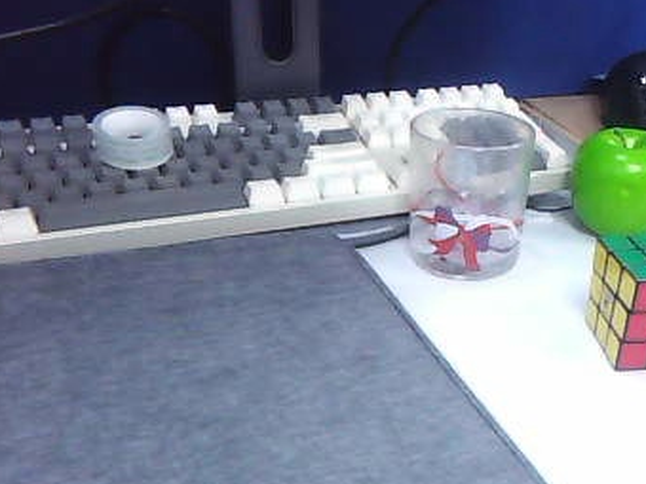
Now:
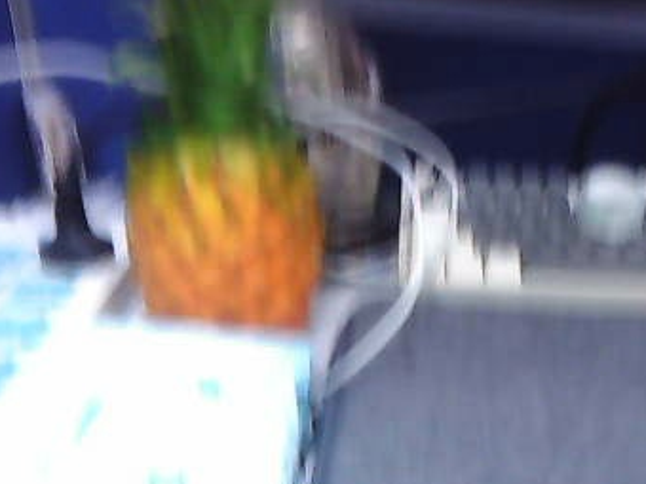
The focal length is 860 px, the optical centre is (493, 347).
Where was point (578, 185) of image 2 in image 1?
[98, 115]
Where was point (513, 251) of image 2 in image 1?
[23, 201]
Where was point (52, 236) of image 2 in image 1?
out of view
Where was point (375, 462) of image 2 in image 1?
out of view
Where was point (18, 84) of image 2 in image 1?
out of view
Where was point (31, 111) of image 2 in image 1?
out of view
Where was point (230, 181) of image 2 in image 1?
out of view
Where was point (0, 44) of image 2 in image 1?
out of view
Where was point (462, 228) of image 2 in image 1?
out of view
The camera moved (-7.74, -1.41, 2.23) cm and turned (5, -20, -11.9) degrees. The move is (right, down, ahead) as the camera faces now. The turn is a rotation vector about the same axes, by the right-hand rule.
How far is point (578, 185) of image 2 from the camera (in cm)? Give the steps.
Same point in image 1: (98, 115)
Lens distortion: small
With the camera's turn undone = (98, 115) rotated by (-5, 20, 11.9) degrees = (467, 170)
Parallax in x = 467 − 578 = -111 px
Pixels from centre = 467 − 493 = -26 px
Depth = (focal length × move right − pixels from centre × move ahead) / parallax = (860 × (-7.74) − (-26) × 2.23) / (-111) = (-6656.4 − (-57.98)) / (-111) = -6598.42 / (-111) = 59.4 cm
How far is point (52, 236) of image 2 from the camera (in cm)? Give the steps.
Same point in image 1: out of view, so can't triangulate
Depth by eye ≈ 49.3 cm
